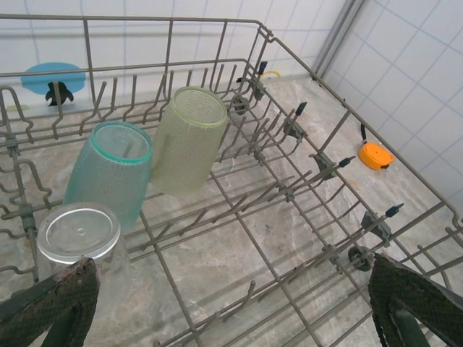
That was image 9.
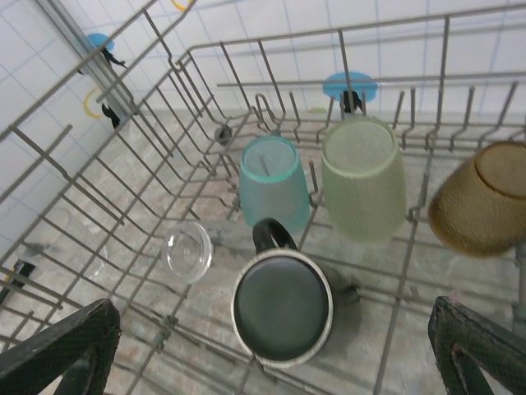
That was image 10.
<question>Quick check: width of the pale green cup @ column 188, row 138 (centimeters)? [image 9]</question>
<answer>7.0cm</answer>
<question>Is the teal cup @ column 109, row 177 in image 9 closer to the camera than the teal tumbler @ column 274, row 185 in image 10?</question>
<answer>yes</answer>
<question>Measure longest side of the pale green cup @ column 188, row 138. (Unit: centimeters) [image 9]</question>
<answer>12.9cm</answer>
